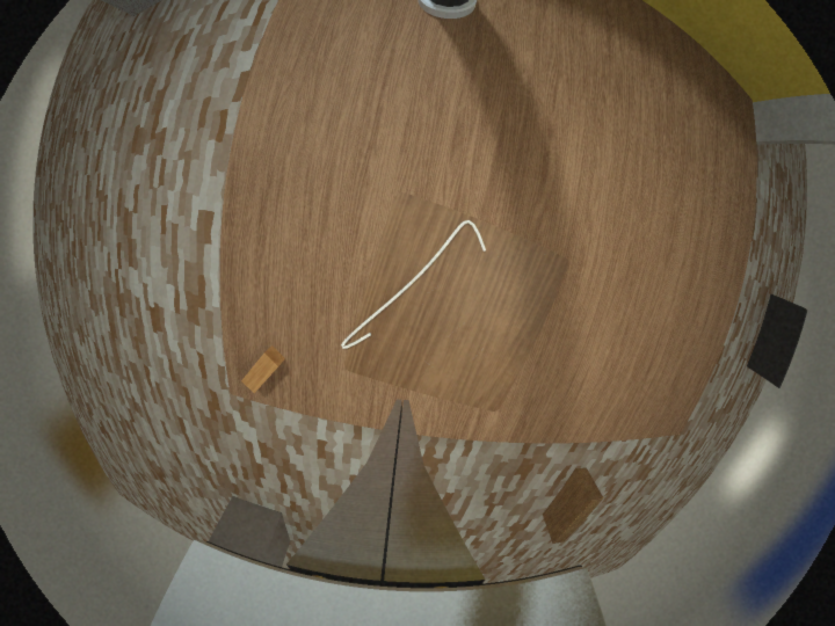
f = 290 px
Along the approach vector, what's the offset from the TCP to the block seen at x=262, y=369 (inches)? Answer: About 8.6 in along the axis.
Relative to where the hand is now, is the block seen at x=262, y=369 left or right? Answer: Hmm, left.
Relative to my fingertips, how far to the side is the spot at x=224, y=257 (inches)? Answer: 12.0 in to the left.
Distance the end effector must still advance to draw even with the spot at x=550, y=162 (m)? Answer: That'd be 0.258 m.
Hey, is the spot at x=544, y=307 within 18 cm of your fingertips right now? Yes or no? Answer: No
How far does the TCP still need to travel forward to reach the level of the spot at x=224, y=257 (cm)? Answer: Roughly 24.9 cm ahead of the tips.
